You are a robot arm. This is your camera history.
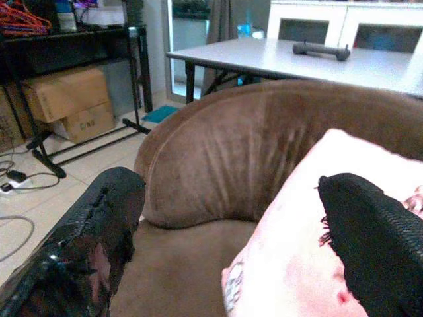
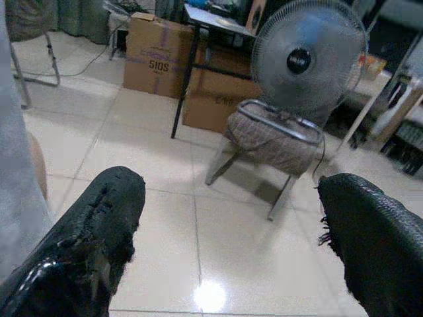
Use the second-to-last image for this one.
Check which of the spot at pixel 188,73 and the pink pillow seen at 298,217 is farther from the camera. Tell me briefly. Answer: Looks like the spot at pixel 188,73.
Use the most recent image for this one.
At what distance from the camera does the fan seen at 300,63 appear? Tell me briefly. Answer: Approximately 1.023 m.
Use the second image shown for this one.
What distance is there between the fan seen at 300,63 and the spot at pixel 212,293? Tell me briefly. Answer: My estimate is 0.898 m.
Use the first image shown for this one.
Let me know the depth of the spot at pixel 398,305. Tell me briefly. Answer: It's about 0.064 m away.
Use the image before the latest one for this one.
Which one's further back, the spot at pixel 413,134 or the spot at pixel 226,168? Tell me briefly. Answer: The spot at pixel 226,168 is further away.
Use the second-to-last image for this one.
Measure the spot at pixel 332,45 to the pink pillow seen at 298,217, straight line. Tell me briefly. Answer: approx 1.146 m
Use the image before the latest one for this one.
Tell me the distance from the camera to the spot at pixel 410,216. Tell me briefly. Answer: Depth: 0.068 m.
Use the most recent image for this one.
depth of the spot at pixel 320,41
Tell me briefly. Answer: It's about 1.010 m away.
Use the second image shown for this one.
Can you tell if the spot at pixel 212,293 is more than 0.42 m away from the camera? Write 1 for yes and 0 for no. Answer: 1
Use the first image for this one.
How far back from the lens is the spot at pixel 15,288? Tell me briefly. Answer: I'd estimate 0.055 m.
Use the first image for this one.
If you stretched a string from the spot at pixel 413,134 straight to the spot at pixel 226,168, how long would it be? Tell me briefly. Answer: About 0.395 m.
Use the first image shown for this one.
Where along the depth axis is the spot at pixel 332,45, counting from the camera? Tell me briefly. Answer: 1.244 m, roughly.
